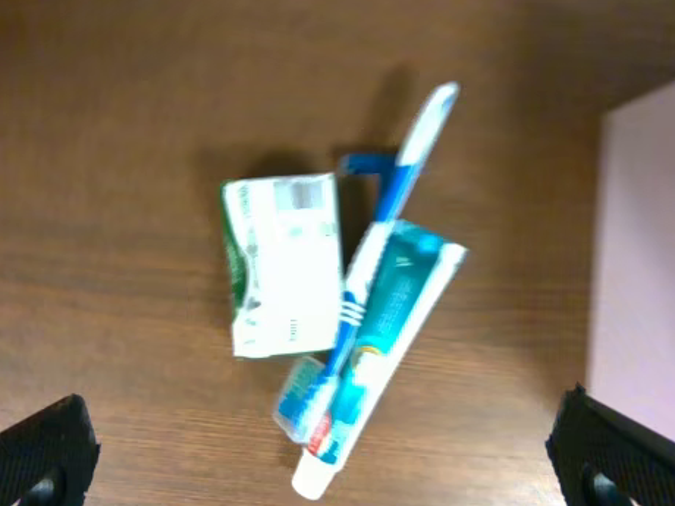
Need depth of pixel (543, 55) from the camera.
approximately 27.3 centimetres
I want to know how far pixel (235, 100) is from the camera.
approximately 25.5 centimetres
From this vantage point, how far off is pixel (285, 216)?
approximately 22.4 centimetres
Give the depth of pixel (137, 118) relative to the camera.
approximately 25.0 centimetres
Is pixel (358, 326) at a shallower depth than pixel (530, 167)? Yes or no?
yes
